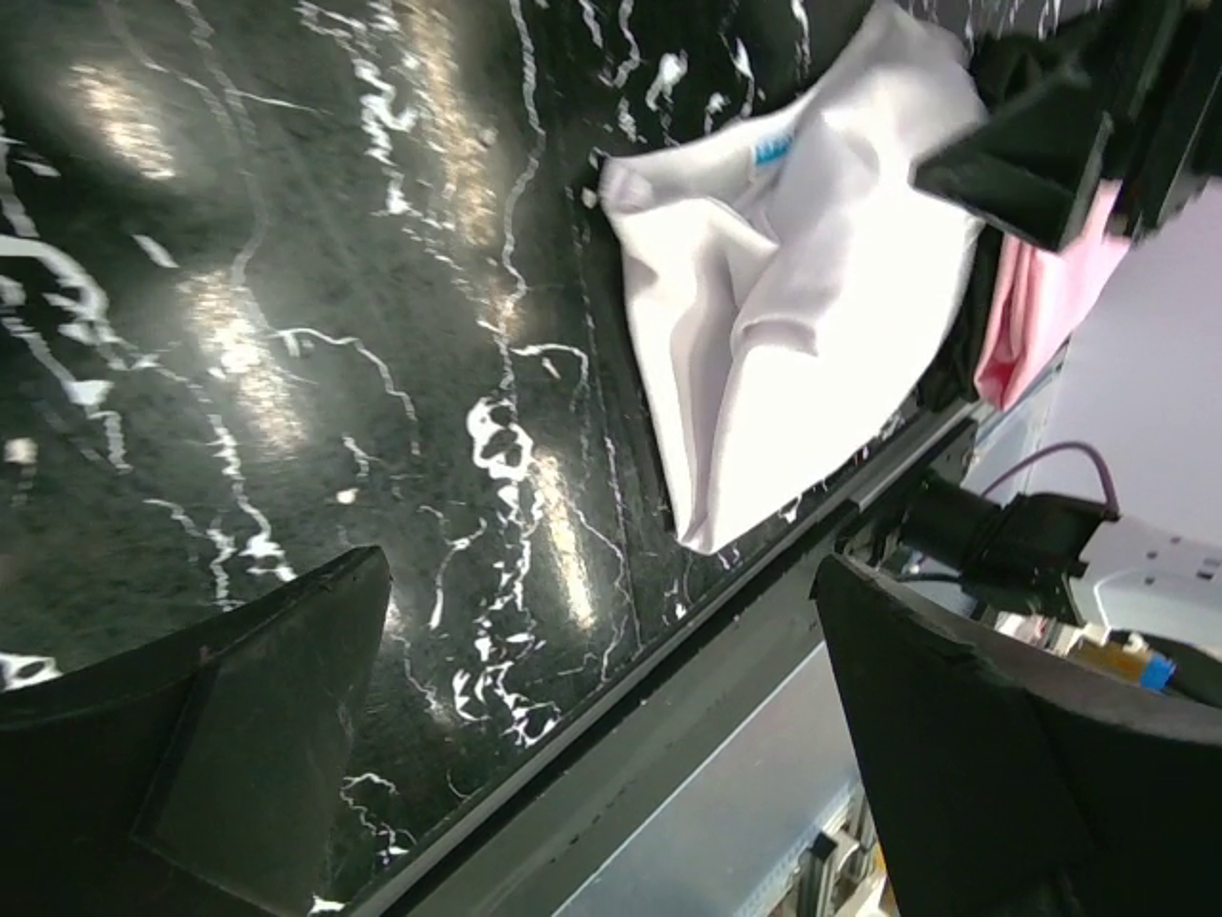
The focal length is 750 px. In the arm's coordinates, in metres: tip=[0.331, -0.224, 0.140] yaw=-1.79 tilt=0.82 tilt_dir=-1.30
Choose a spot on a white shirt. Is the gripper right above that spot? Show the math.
White shirt: at (802, 287)
Going straight down, the gripper lands at: (325, 376)
Error right in the picture ≈ 0.162 m
Error up in the picture ≈ 0.010 m
Picture right, in the arm's axes = (cos(yaw), sin(yaw)) = (cos(-1.79), sin(-1.79)) = (-0.217, -0.976)
Picture up, in the arm's axes = (-sin(yaw), cos(yaw)) = (0.976, -0.217)
Move = error right × picture right + error up × picture up = 0.162 × (-0.217, -0.976) + 0.010 × (0.976, -0.217) = (-0.025, -0.160) m
New position = tip + move = (0.331, -0.224) + (-0.025, -0.160) = (0.306, -0.384) m
Length of the move = √((-0.025)² + (-0.160)²) = 0.162 m
Lined up (within 0.02 m)? 0.162 ≥ 0.02, so no
